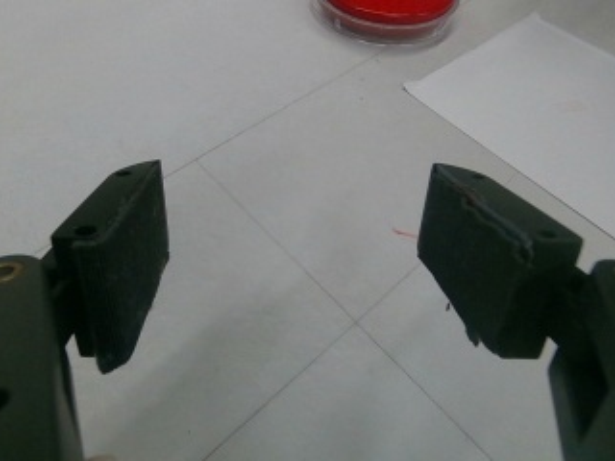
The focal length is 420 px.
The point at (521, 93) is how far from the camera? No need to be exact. 21 centimetres
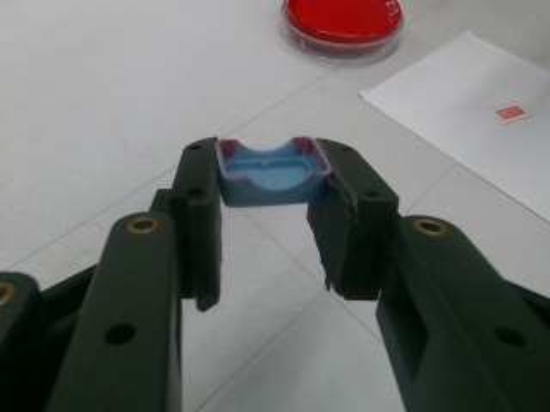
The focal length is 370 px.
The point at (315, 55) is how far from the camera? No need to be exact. 24 centimetres
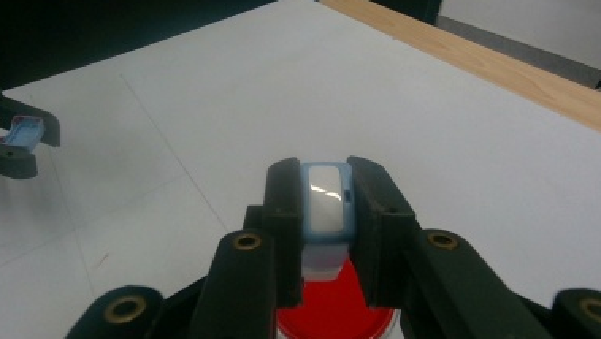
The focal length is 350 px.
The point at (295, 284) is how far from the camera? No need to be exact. 8 centimetres
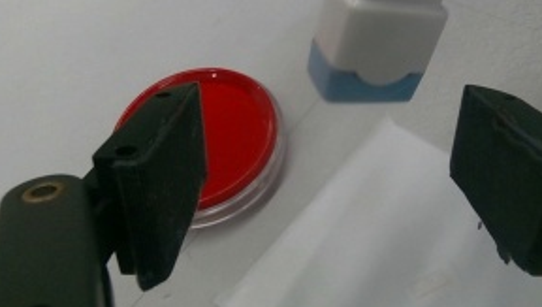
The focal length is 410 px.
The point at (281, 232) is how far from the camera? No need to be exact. 17 centimetres
